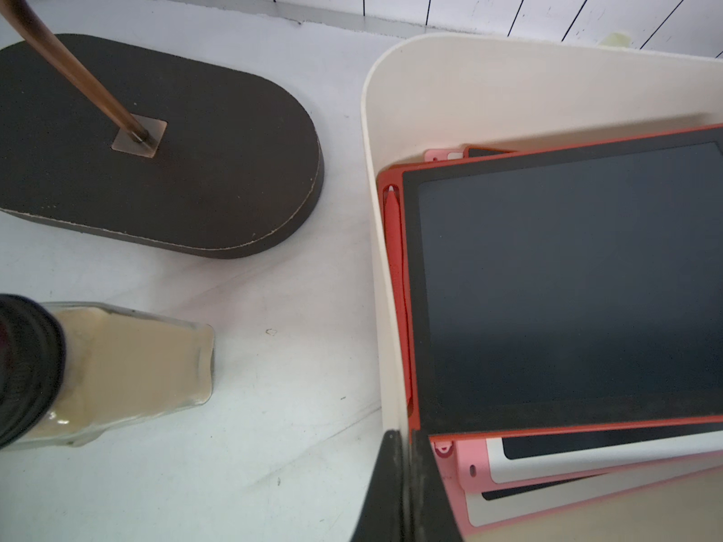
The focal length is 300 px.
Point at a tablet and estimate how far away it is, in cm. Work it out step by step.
Position in the image: (605, 277)
Opposite edges: (592, 145), (628, 426)
Size in the image = sqrt((628 - 592)^2 + (426 - 145)^2) = 283 px
Actual size ≈ 13.1 cm
Distance from the camera = focal length * actual size / size in the image = 300 * 13.1 / 283 = 13.9 cm
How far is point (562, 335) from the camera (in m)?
0.137
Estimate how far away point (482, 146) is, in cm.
19.7
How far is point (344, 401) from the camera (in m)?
0.182
